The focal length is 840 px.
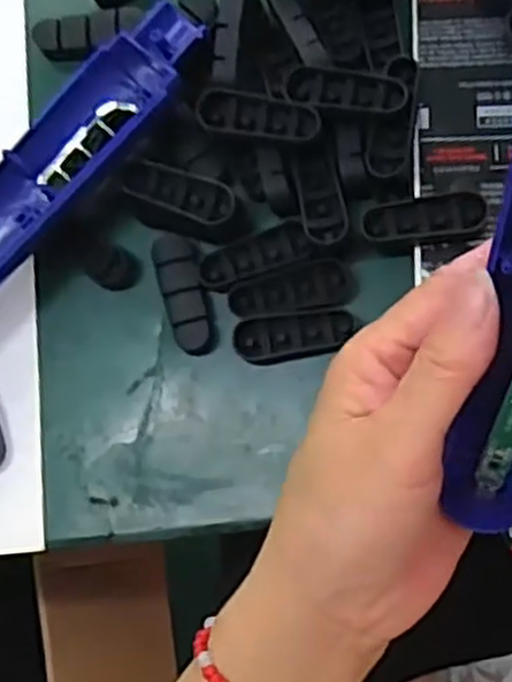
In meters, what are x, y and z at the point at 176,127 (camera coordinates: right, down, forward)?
(-0.031, -0.086, 0.353)

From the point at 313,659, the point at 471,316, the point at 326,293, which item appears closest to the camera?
the point at 471,316

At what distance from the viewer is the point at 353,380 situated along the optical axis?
0.256 meters

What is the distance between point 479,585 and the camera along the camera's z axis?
497 millimetres

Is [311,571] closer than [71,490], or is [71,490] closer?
[311,571]

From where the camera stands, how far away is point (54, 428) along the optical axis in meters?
0.353

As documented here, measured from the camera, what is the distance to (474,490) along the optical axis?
0.273 meters

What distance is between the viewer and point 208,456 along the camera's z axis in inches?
13.25

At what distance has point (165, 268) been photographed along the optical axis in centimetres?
34.5

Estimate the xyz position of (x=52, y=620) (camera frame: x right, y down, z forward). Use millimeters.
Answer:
(-193, 268, 815)

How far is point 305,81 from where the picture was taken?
0.333 metres

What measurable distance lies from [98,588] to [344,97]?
0.645 m

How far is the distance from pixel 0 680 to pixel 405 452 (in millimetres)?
934

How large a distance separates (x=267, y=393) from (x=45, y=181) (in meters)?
0.121

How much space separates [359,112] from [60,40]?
132 millimetres

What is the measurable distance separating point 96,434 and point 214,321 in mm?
66

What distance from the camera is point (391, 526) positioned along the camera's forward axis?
240mm

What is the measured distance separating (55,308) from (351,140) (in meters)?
0.139

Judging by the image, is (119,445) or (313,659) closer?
(313,659)

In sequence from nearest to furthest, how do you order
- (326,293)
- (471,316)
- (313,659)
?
(471,316) < (313,659) < (326,293)

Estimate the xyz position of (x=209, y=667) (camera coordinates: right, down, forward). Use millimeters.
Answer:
(-15, 106, 268)

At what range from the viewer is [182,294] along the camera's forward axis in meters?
0.341

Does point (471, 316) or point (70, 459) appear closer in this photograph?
point (471, 316)
